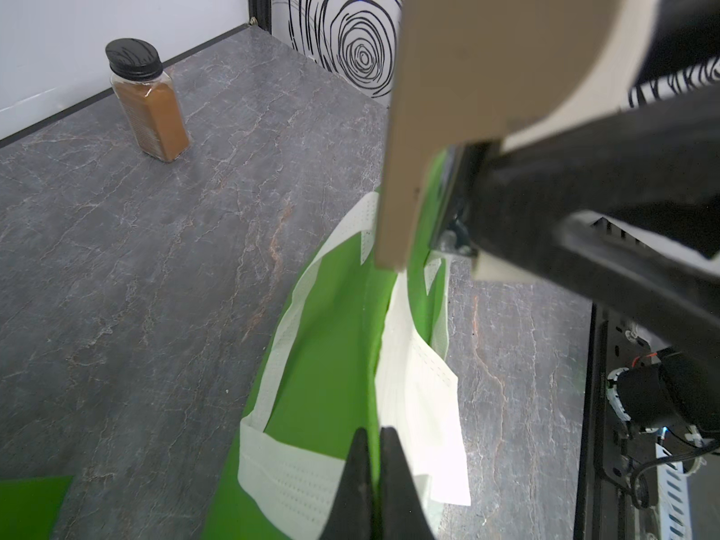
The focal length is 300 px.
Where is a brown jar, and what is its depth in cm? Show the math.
Location: (141, 81)
Edge pixels: (123, 109), (172, 87)
Size in pixels = √((172 - 123)² + (109 - 87)²) = 54 px
True size ≈ 5.4 cm
Depth = focal length · true size / size in pixels = 300 · 5.4 / 54 = 30.0 cm
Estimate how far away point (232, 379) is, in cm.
28.2
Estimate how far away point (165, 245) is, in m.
0.321
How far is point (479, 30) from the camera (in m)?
0.037
